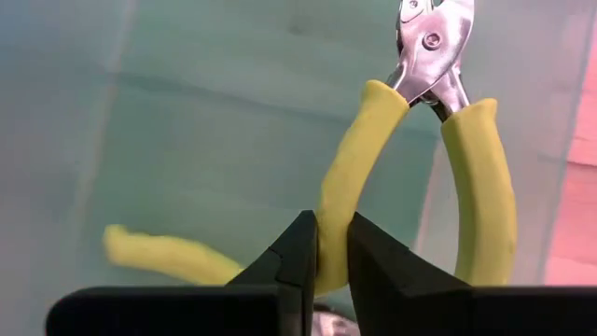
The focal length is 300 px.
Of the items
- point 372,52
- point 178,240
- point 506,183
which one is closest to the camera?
point 506,183

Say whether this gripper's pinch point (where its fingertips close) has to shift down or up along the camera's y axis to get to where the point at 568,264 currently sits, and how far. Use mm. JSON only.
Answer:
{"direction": "down", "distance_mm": 34}

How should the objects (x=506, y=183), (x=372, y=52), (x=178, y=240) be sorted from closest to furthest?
(x=506, y=183) < (x=178, y=240) < (x=372, y=52)

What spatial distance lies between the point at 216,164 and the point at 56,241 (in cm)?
8.4

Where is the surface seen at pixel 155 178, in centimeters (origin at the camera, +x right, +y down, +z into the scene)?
(-7.2, 0.4, 14.9)

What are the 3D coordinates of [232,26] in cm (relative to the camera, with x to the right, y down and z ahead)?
(-3.5, -7.3, 15.3)

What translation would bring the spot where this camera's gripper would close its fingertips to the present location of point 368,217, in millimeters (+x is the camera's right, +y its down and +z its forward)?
(26, 5, 49)

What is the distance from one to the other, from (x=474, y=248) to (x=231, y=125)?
11.7 cm

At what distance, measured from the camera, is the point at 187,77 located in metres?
0.151

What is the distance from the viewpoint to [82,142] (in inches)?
5.67

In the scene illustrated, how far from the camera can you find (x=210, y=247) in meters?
0.152

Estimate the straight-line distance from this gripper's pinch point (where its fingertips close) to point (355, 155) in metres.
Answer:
0.028

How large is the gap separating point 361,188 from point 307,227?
22 mm

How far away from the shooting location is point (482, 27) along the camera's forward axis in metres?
0.165

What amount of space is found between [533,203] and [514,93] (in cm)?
6.2

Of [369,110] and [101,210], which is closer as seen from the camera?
[369,110]

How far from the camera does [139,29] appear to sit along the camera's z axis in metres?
0.149

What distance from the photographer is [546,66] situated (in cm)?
16.8

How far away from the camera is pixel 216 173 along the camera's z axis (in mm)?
152

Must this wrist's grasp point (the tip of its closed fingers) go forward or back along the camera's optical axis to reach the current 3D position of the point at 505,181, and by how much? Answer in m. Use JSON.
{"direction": "back", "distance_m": 0.017}

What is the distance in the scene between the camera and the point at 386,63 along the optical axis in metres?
0.160

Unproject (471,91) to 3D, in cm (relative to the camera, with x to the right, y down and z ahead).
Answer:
(9.3, -4.3, 16.4)

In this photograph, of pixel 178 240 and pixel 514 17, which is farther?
pixel 514 17

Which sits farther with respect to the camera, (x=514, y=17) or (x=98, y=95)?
(x=514, y=17)

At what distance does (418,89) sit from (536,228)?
13.0cm

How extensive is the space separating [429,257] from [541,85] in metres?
0.116

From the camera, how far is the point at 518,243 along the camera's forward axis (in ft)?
0.548
